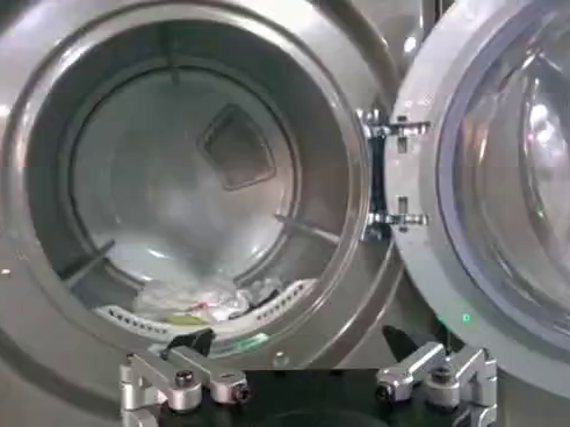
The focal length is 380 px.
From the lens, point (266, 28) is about 19.5 centimetres away.
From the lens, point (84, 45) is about 18.0 centimetres away.
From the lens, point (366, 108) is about 19.3 centimetres away.
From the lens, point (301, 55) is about 19.7 centimetres away.
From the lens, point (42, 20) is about 19.7 centimetres away.
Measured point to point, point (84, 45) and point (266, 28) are 9.0 centimetres apart.
